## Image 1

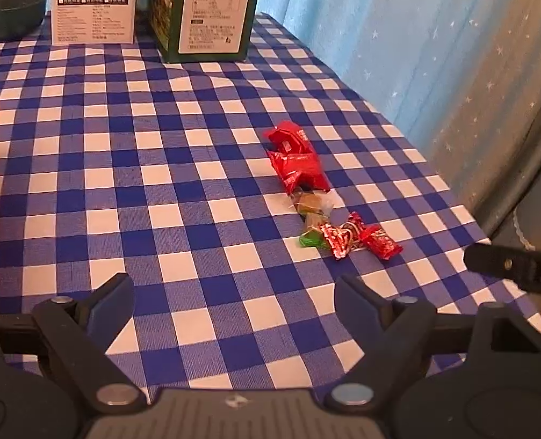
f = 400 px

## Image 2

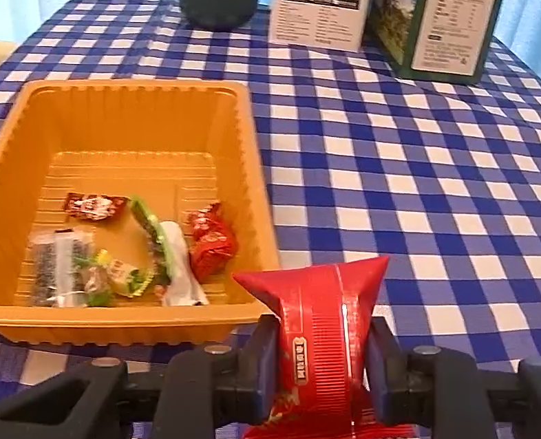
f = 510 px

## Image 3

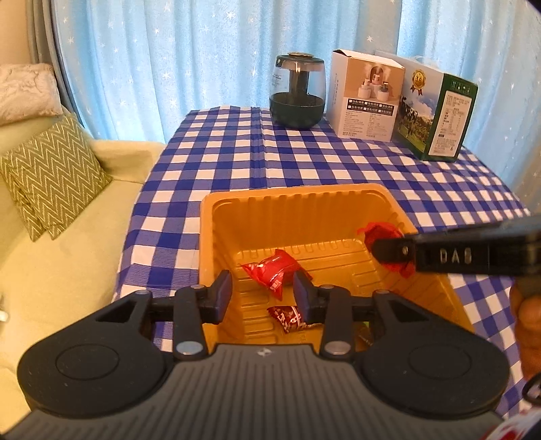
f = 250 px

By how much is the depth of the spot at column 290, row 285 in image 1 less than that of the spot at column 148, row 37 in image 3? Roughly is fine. 34 cm
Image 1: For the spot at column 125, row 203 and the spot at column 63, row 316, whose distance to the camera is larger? the spot at column 125, row 203
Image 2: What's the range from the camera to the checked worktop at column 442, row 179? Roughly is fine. about 50 cm
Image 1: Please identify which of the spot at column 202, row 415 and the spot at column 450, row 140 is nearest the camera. the spot at column 202, row 415
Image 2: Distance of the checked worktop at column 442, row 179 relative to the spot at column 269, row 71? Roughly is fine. about 27 cm
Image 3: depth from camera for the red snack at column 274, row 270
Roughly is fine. about 23 cm
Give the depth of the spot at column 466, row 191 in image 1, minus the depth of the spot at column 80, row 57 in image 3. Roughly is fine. 55 cm
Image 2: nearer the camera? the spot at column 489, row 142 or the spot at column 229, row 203 the spot at column 229, row 203
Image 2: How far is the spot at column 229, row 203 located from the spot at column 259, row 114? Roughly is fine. about 18 cm
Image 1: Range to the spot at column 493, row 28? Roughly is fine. about 93 cm
